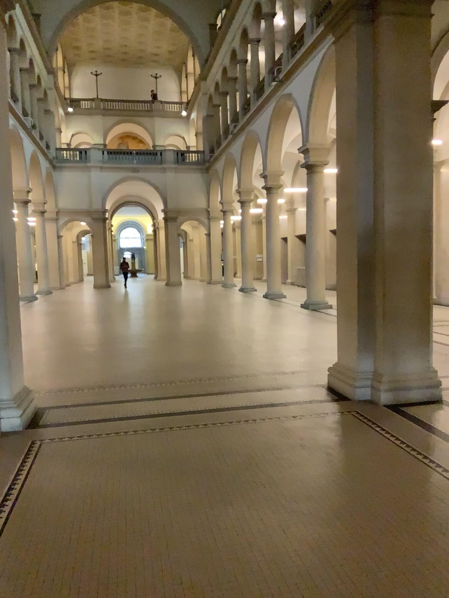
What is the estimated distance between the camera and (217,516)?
297cm

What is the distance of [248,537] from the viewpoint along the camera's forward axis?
2.74 meters

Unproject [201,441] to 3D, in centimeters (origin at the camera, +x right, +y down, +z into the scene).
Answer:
(-19, 126, 420)

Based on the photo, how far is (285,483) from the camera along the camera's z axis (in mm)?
3373

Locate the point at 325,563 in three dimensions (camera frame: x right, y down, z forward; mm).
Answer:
(508, 1355, 2490)

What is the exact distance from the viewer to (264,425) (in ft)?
14.9

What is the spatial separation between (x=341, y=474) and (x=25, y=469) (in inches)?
90.0

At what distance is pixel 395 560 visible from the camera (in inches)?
98.0

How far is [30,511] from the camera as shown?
121 inches

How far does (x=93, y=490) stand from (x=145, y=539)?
2.42 feet

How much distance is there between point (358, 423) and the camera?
4.52 meters

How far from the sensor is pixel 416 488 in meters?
3.26

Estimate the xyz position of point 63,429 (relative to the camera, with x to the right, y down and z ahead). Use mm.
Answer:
(-1438, 1233, 4461)

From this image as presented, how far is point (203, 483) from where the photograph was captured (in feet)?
11.2
